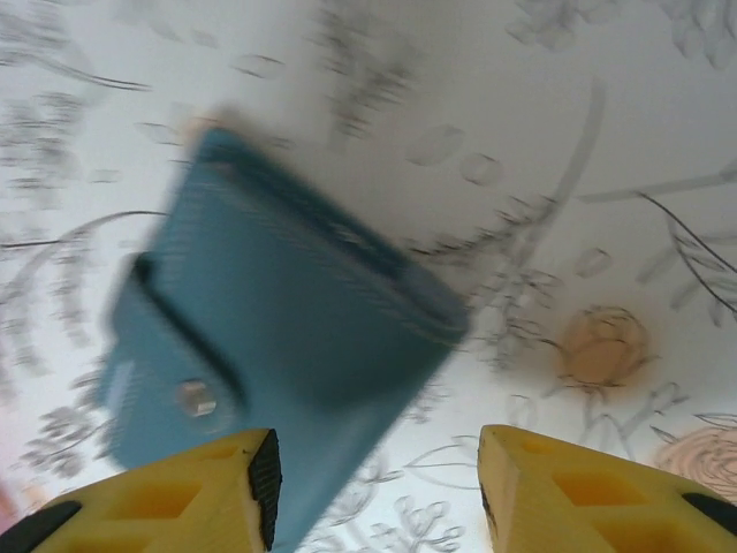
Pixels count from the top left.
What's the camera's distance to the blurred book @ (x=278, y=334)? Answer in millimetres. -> Looks like 103 mm.
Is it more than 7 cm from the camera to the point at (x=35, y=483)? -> yes
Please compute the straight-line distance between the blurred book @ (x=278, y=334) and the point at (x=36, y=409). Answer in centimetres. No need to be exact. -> They're about 13 cm apart.
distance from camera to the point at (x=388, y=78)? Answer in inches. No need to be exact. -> It's 4 in away.
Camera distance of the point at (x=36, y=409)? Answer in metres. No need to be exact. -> It's 0.17 m away.
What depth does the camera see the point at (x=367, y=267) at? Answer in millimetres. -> 98 mm, roughly.
